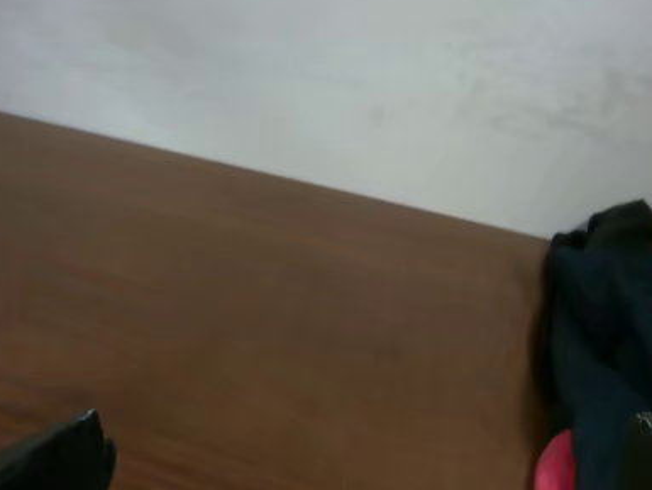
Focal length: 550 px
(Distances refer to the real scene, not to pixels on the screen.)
How far is point (351, 258) from point (326, 51)? -> 225 mm
How far is point (552, 182) from point (364, 231)? -> 217 mm
How far is point (258, 328) from point (326, 458)? -> 124 mm
Does point (258, 328) or point (221, 90) sit farther from the camera? -> point (221, 90)
Where along the depth axis is point (351, 258), counting from the camera? -> 524 mm
depth of point (326, 51) -> 579 mm
